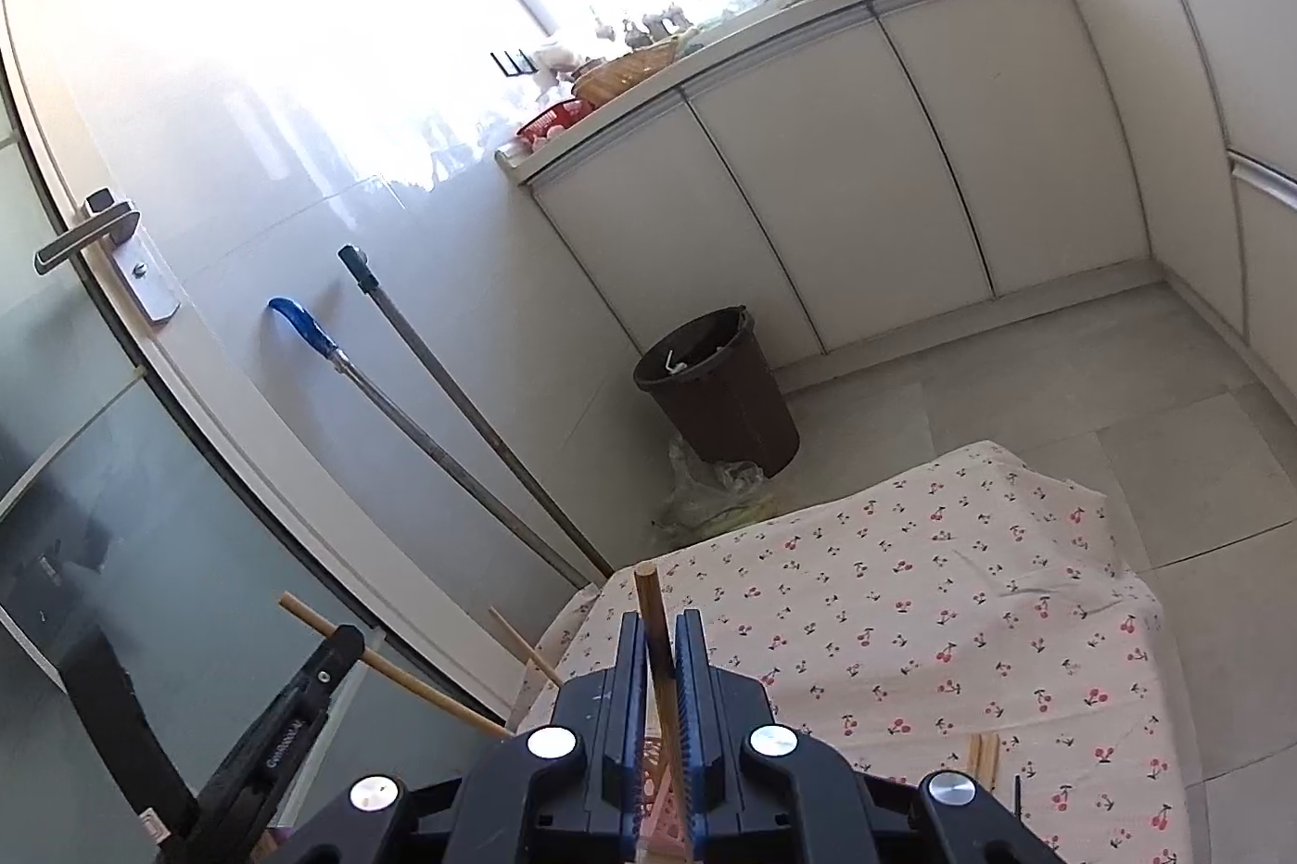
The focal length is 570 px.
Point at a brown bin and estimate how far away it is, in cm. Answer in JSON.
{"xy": [728, 408], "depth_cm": 103.9}
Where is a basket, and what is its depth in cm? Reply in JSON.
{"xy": [615, 77], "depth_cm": 97.0}
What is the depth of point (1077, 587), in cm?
35.2
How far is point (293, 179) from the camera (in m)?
0.62
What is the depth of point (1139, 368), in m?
0.74
